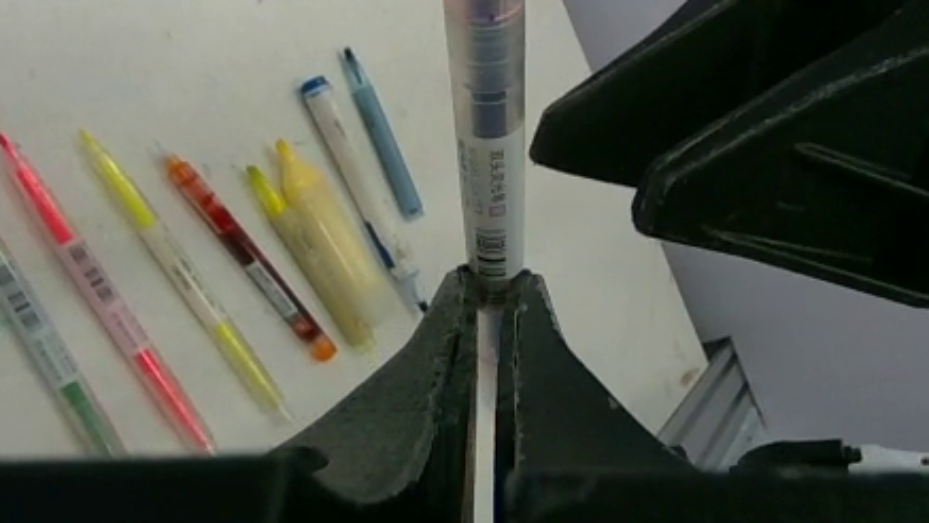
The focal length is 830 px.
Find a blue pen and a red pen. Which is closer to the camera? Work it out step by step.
Blue pen: at (364, 96), depth ~ 47.3 cm
Red pen: at (237, 241), depth ~ 36.0 cm
Depths: 36.0 < 47.3
Closer to the camera: red pen
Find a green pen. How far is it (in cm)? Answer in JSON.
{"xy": [5, 281], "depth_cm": 27.3}
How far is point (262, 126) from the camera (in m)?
0.404
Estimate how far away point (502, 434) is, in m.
0.081
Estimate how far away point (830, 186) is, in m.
0.175
